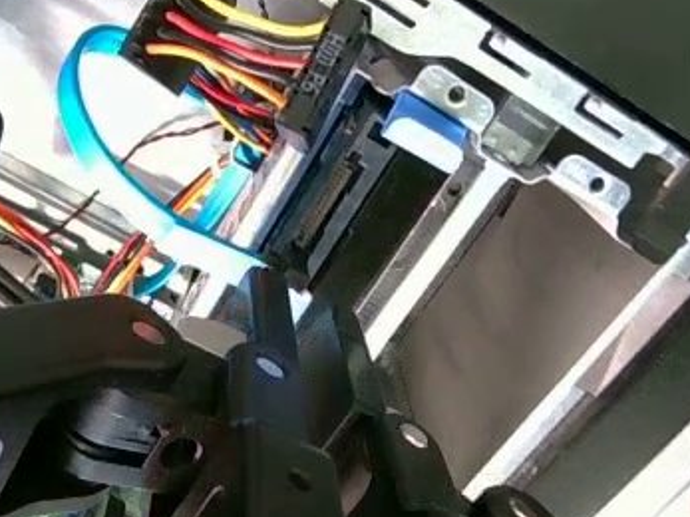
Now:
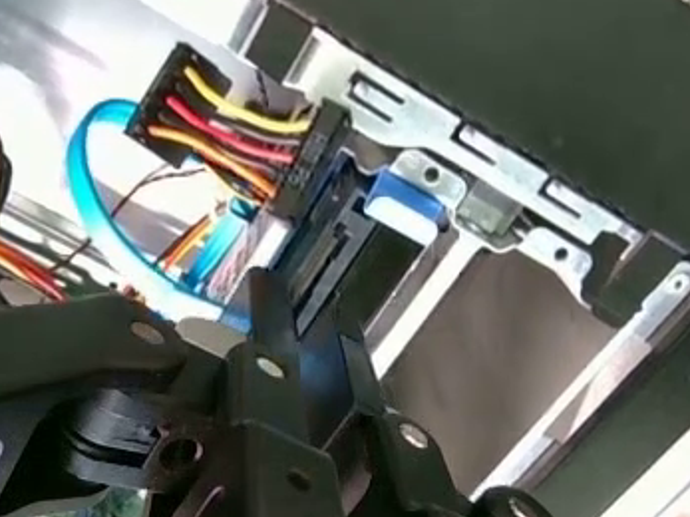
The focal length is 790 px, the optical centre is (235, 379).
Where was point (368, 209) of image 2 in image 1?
[387, 133]
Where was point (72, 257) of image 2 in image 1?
[67, 222]
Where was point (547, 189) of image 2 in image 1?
[586, 106]
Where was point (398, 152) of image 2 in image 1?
[420, 65]
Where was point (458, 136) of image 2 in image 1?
[488, 44]
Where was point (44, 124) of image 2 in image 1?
[36, 80]
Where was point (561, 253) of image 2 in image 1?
[597, 183]
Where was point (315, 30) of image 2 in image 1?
out of view
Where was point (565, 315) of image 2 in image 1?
[593, 265]
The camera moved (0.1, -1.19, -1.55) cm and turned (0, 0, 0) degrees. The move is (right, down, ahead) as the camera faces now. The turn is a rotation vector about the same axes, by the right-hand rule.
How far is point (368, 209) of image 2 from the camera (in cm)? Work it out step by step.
Same point in image 1: (387, 133)
Lens distortion: small
With the camera's turn undone = (387, 133) rotated by (0, 0, 0) degrees = (387, 133)
Parallax in y = 133 − 209 = -76 px
Pixels from centre = 133 − 379 = -246 px
Depth = (focal length × move down − pixels from centre × move ahead) ÷ parallax = (790 × (-1.19) − (-246) × (-1.55)) ÷ (-76) = (-940.1 − 381.3) ÷ (-76) = -1321.4 ÷ (-76) = 17.4 cm
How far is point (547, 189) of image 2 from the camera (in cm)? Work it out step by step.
Same point in image 1: (586, 106)
Lens distortion: small
With the camera's turn undone = (586, 106) rotated by (0, 0, 0) degrees = (586, 106)
Parallax in y = 106 − 189 = -83 px
Pixels from centre = 106 − 379 = -273 px
Depth = (focal length × move down − pixels from centre × move ahead) ÷ parallax = (790 × (-1.19) − (-273) × (-1.55)) ÷ (-83) = (-940.1 − 423.15) ÷ (-83) = -1363.25 ÷ (-83) = 16.4 cm
